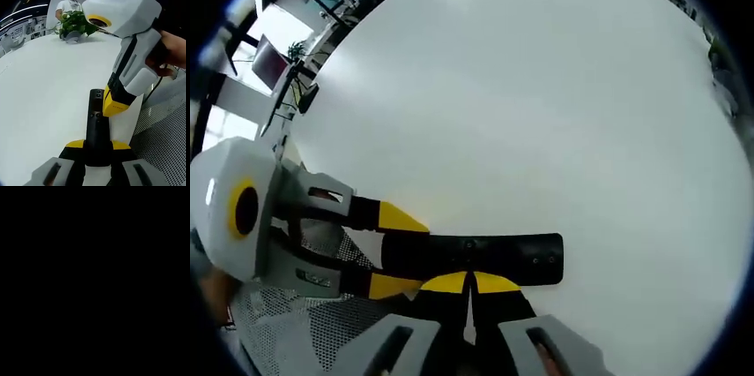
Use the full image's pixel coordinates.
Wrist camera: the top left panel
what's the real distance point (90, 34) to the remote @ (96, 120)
64.1 cm
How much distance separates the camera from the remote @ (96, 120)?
11.6 cm
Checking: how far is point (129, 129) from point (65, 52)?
38.1 cm
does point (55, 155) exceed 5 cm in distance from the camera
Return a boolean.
true
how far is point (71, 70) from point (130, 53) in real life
19.2 cm
